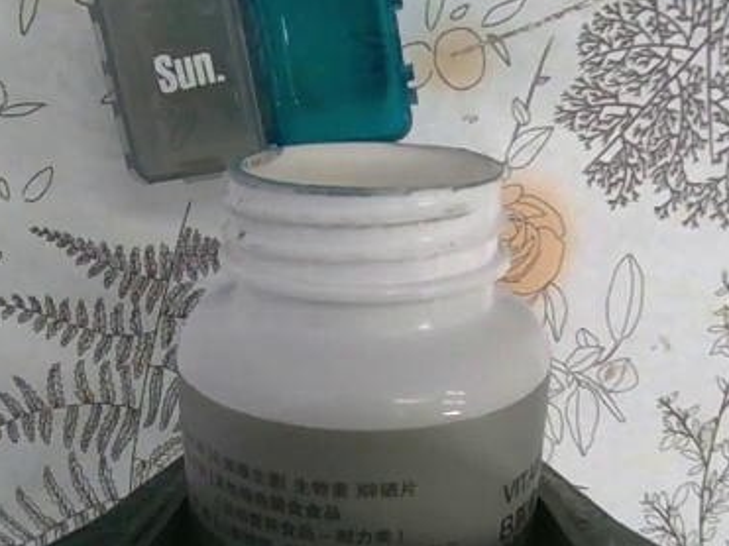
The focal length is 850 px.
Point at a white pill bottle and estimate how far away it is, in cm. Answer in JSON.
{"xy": [362, 348], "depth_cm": 9.4}
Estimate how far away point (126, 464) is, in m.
0.212
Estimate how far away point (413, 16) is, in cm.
17.9
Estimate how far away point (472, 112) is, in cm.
18.5
